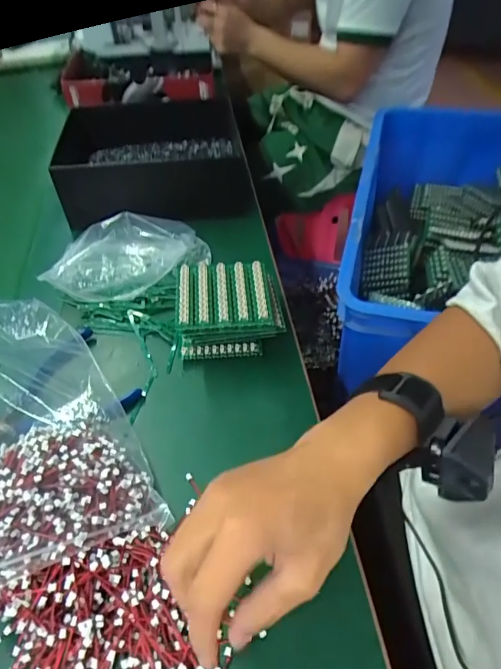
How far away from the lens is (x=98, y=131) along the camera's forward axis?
0.676m

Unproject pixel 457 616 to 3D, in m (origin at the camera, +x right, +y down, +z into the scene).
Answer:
(0.176, 0.240, 0.386)

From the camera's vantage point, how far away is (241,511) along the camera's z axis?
0.754 ft

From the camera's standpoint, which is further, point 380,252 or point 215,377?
point 380,252

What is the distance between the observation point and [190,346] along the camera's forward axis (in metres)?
0.443

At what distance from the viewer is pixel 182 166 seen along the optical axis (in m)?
0.547

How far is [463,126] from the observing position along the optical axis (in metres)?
0.936

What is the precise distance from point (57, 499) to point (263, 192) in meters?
0.954

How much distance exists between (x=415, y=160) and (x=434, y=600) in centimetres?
91.4

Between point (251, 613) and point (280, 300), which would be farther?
point (280, 300)

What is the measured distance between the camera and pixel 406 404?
293mm

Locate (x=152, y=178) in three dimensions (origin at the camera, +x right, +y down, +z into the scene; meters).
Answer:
(-0.122, -0.194, 0.564)

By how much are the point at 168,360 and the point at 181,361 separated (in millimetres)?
14

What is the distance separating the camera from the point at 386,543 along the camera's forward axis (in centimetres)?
47.0

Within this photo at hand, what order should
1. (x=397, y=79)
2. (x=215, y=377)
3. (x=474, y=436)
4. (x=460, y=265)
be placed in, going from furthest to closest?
(x=397, y=79)
(x=460, y=265)
(x=215, y=377)
(x=474, y=436)

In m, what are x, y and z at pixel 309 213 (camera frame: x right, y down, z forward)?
(0.161, -0.328, 1.234)

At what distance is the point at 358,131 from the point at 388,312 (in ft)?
2.805

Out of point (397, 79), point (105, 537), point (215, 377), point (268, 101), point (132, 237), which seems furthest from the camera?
point (268, 101)

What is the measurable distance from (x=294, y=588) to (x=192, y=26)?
1106 mm

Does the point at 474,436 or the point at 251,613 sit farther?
the point at 474,436

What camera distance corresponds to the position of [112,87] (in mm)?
716

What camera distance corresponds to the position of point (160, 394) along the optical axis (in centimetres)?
42.7

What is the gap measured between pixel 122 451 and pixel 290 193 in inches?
36.58
